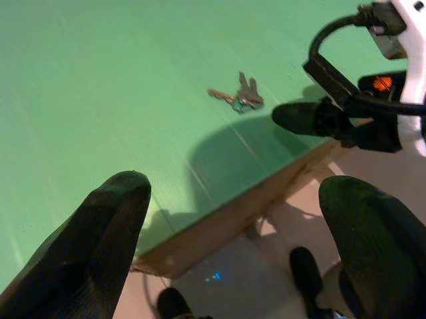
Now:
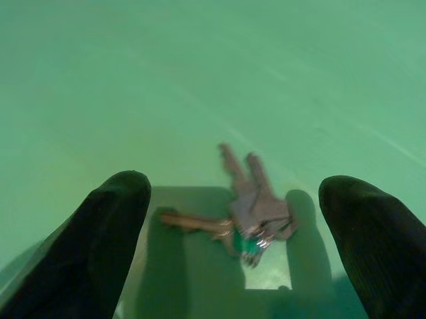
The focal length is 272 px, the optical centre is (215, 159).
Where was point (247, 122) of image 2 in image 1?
[255, 65]
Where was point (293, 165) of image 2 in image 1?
[270, 86]
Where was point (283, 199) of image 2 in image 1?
[261, 96]
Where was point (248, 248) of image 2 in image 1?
[242, 107]
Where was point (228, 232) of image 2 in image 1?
[234, 100]
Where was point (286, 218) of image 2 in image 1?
[259, 102]
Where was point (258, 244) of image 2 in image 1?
[245, 107]
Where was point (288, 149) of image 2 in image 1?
[270, 79]
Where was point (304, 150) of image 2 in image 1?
[278, 82]
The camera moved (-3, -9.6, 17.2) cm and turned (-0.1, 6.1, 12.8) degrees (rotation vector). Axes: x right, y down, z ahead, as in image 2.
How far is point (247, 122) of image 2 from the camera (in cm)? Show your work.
In image 1: (255, 65)
Lens distortion: small
With the camera's turn undone = (255, 65) rotated by (0.1, -6.1, -12.8) degrees = (204, 62)
Parallax in y = 62 - 122 = -60 px
Pixels from centre = 62 - 159 = -97 px
Depth = (focal length · move down - pixels from centre · move ahead) / parallax = (272 · (-9.6) - (-97) · 17.2) / (-60) = (-2611.2 - (-1668.4)) / (-60) = -942.8 / (-60) = 15.7 cm
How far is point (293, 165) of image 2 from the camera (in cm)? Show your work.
In image 1: (270, 86)
Lens distortion: small
With the camera's turn undone = (270, 86) rotated by (0.1, -6.1, -12.8) degrees = (223, 79)
Parallax in y = 79 - 165 = -86 px
Pixels from centre = 79 - 159 = -80 px
Depth = (focal length · move down - pixels from centre · move ahead) / parallax = (272 · (-9.6) - (-80) · 17.2) / (-86) = (-2611.2 - (-1376)) / (-86) = -1235.2 / (-86) = 14.4 cm
